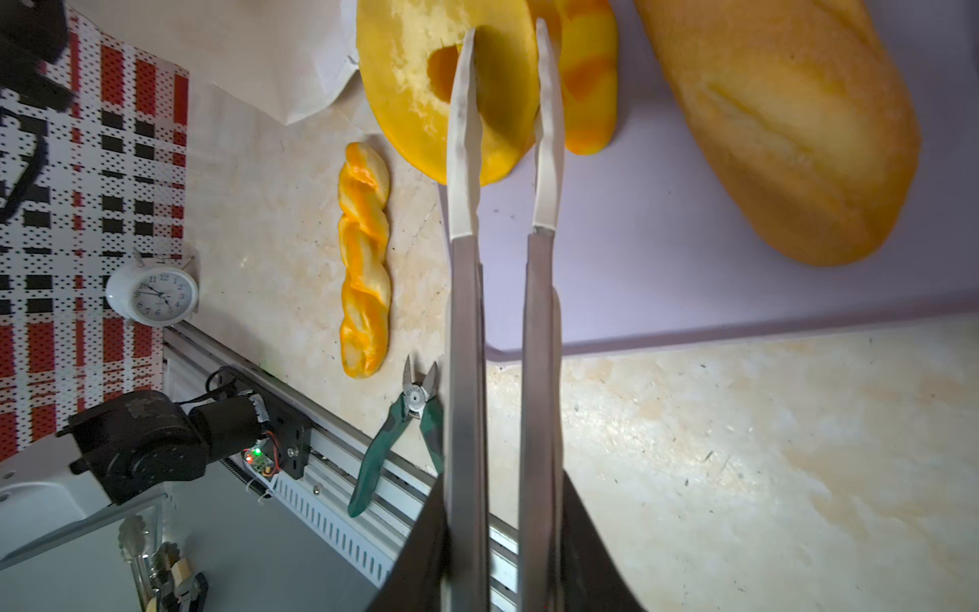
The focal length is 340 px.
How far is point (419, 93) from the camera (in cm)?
12.7
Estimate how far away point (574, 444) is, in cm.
24.3
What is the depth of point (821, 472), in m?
0.178
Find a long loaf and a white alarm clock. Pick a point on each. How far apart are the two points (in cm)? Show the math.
Long loaf: pixel (365, 183), depth ≈ 30.3 cm
White alarm clock: pixel (151, 291), depth ≈ 47.0 cm
Difference across the image ≈ 36.9 cm
Depth difference = 47.0 - 30.3 = 16.7 cm
Straight-line distance = √(difference across the image² + depth difference²) = √(36.9² + 16.7²) = 40.5 cm
